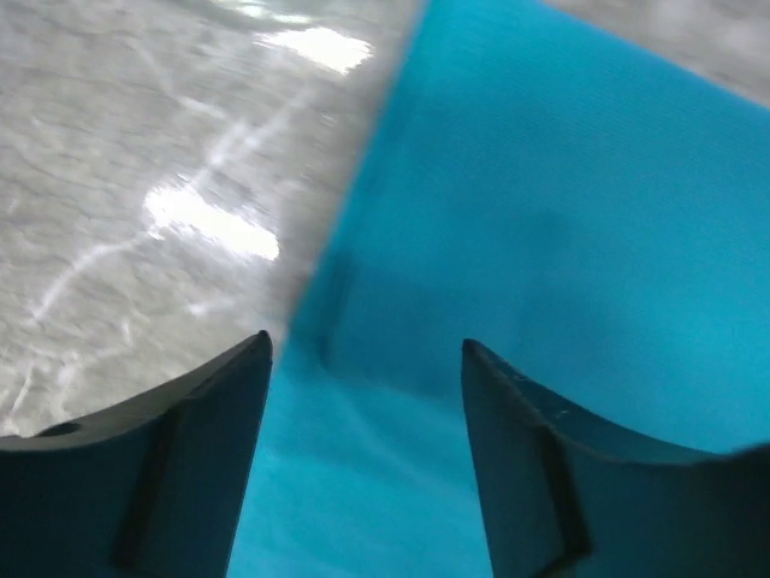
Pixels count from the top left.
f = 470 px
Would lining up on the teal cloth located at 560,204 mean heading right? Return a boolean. true
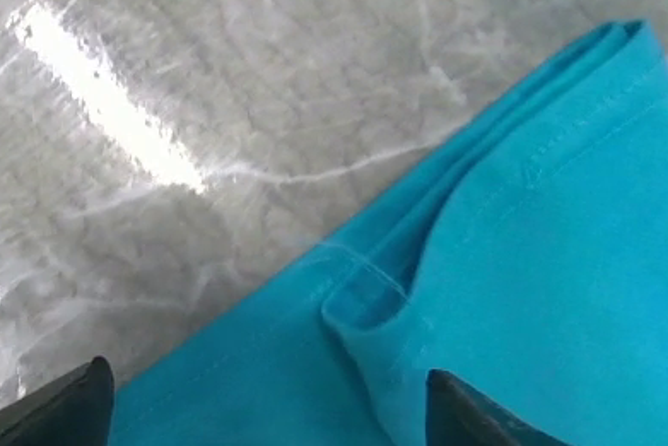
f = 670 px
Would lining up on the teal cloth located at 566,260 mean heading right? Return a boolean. true
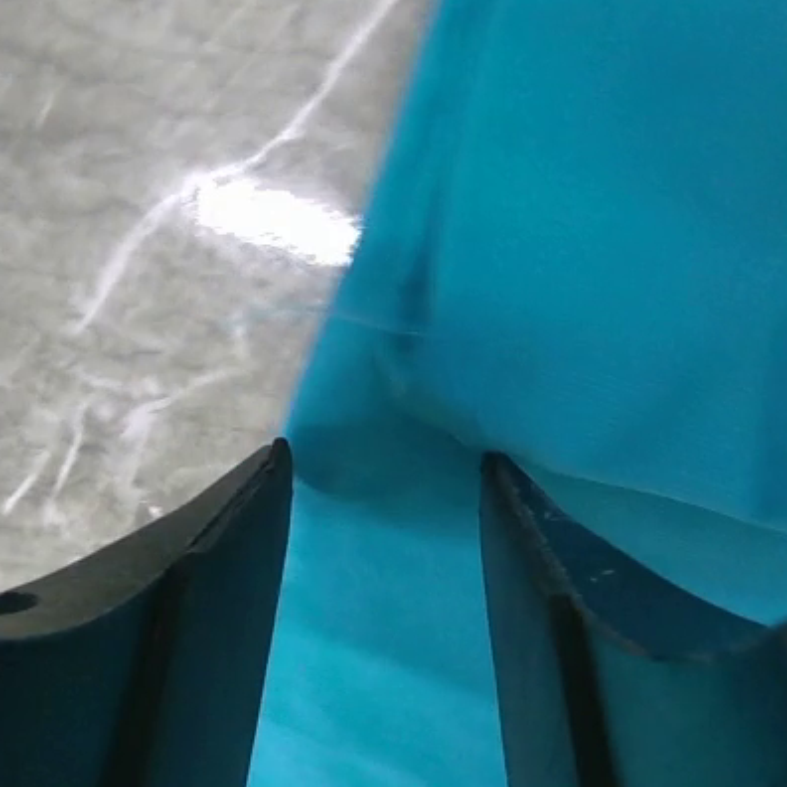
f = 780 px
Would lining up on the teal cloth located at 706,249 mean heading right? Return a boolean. true
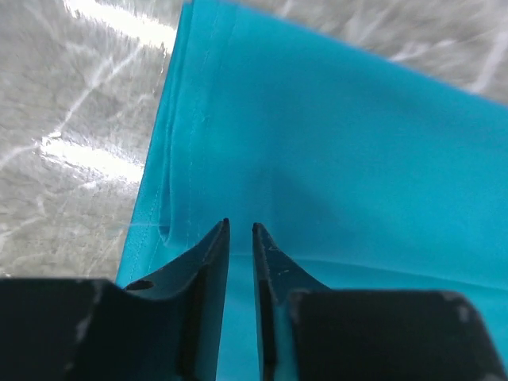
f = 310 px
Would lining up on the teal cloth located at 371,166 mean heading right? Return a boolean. true
